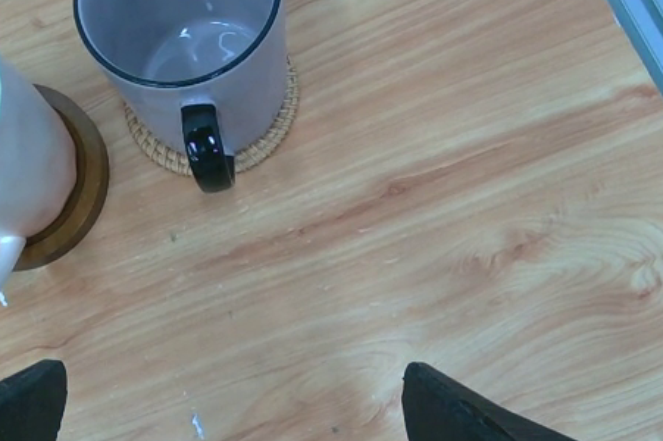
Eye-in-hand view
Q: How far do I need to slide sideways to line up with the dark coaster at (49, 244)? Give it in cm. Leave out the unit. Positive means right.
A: -10.8
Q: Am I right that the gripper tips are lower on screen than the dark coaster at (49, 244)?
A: yes
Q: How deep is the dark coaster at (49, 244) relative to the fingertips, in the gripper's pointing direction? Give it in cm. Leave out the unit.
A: 14.7
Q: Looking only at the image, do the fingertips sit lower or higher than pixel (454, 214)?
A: lower
